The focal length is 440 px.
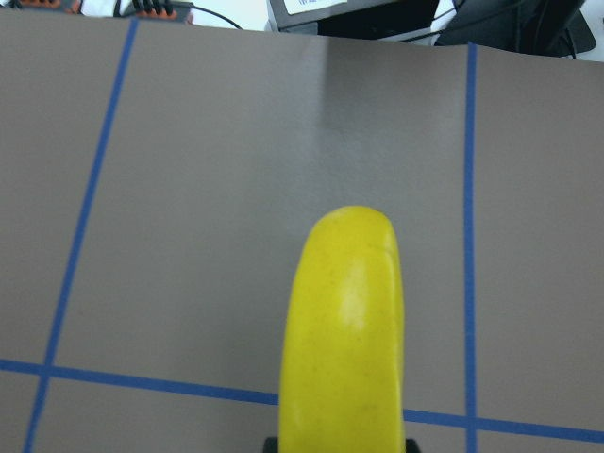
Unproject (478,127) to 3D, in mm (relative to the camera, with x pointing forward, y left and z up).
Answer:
(479, -194, 107)

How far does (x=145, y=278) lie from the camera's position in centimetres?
44.0

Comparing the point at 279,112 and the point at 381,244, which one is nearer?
the point at 381,244

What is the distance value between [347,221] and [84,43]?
504 mm

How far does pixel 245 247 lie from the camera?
447mm

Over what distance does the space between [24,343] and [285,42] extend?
1.399 feet

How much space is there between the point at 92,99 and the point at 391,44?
0.351m

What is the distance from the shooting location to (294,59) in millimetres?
508

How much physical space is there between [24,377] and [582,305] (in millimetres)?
545

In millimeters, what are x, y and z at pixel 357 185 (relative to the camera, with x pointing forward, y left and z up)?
(463, -59, 42)

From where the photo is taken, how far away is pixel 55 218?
0.459 m

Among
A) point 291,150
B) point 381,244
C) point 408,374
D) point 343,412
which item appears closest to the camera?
point 343,412

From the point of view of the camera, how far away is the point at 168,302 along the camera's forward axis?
433 mm

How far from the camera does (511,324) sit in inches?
16.56

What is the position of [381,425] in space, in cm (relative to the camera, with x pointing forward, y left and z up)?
(12.1, -2.2, -5.6)

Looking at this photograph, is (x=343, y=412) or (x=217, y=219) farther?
(x=217, y=219)

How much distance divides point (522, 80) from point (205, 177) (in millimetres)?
373

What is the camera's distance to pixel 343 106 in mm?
490

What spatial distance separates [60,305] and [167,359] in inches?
4.83

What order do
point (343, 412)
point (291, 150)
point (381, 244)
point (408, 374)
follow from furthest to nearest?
point (291, 150)
point (408, 374)
point (381, 244)
point (343, 412)

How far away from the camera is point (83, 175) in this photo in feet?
1.550

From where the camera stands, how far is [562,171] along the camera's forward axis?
46.3cm

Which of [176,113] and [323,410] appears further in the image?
[176,113]
